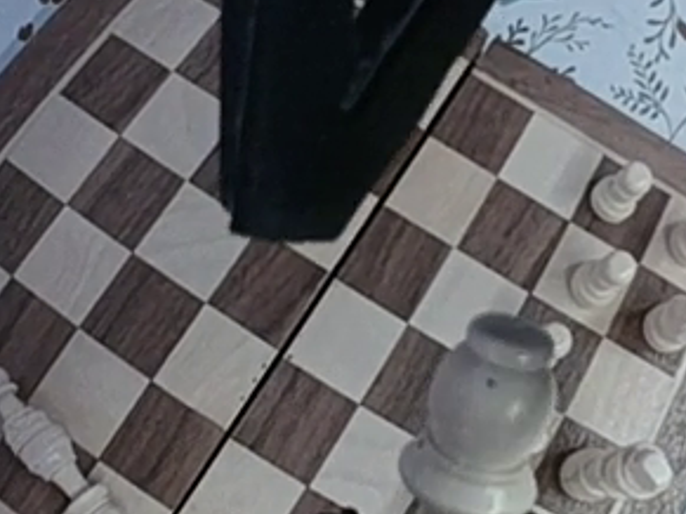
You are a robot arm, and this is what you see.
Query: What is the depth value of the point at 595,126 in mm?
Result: 283 millimetres
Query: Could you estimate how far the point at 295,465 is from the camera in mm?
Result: 244 millimetres
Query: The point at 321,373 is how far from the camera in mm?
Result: 252 millimetres
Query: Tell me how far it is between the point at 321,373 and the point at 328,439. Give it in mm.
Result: 21 millimetres
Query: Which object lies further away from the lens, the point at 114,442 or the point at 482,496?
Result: the point at 114,442
